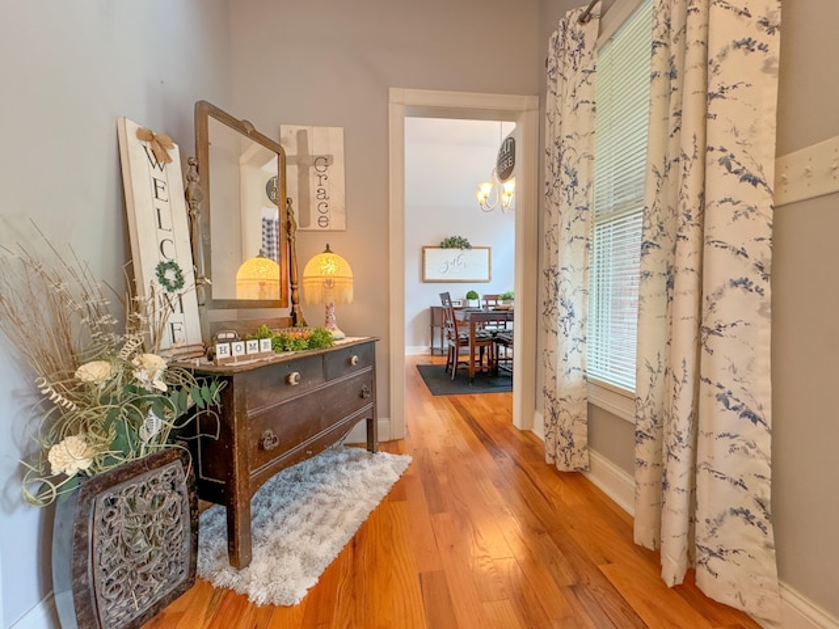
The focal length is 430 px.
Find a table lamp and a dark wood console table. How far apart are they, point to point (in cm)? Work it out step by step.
Table lamp: at (328, 286), depth ≈ 206.8 cm
Dark wood console table: at (281, 422), depth ≈ 154.6 cm
Offset in the image plane ≈ 52.8 cm
Depth offset = 206.8 − 154.6 = 52.2 cm
Straight-line distance = √(offset in the image plane² + depth offset²) = √(52.8² + 52.2²) = 74.2 cm
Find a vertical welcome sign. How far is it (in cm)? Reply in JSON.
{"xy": [160, 233], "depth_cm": 155.3}
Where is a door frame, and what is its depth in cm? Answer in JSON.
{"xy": [522, 235], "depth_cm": 249.4}
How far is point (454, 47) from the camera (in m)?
2.367
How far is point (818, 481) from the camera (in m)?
1.148
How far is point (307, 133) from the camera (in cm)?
226.9
